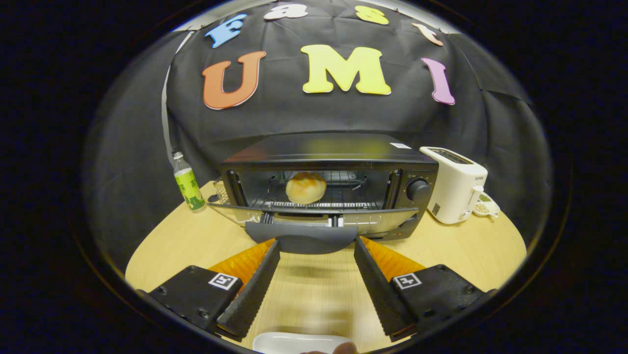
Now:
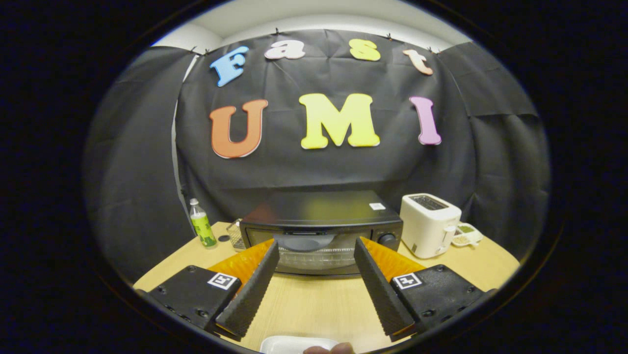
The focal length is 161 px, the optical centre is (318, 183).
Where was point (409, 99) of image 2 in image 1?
[421, 59]
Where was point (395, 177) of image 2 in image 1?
[408, 129]
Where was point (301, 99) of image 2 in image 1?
[303, 49]
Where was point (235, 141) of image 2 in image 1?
[229, 91]
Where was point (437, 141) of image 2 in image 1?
[451, 102]
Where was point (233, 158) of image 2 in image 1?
[226, 108]
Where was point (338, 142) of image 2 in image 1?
[345, 88]
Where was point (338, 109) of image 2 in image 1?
[345, 58]
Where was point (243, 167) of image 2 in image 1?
[236, 117]
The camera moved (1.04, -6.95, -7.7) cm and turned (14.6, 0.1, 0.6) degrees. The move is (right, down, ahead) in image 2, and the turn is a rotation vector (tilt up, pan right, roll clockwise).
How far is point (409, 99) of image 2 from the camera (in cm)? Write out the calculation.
In image 1: (421, 59)
Lens distortion: too large to triangulate
Depth ~ 61.1 cm
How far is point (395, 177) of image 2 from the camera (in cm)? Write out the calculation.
In image 1: (408, 129)
Lens distortion: too large to triangulate
Depth ~ 65.7 cm
